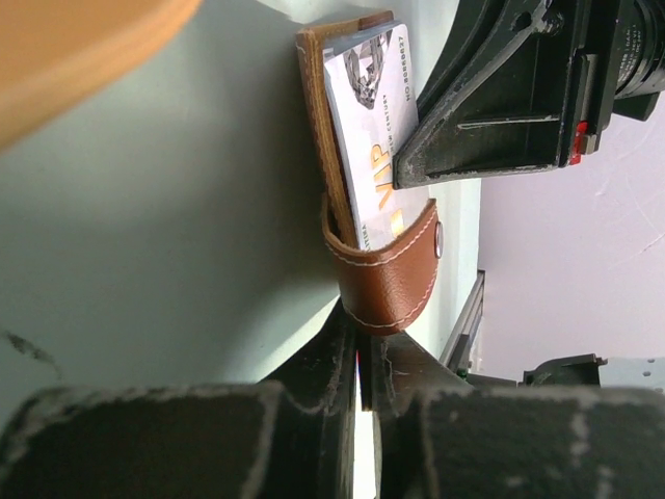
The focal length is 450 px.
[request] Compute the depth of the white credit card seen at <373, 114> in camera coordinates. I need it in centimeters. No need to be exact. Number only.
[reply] 16
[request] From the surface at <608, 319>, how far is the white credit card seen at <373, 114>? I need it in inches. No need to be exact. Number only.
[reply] 25
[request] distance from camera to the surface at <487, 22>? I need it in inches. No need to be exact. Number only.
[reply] 7
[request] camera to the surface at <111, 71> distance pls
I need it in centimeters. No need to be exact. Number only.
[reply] 8
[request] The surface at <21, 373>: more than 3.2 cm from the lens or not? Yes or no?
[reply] Yes.
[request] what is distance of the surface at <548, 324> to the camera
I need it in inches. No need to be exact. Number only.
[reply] 27
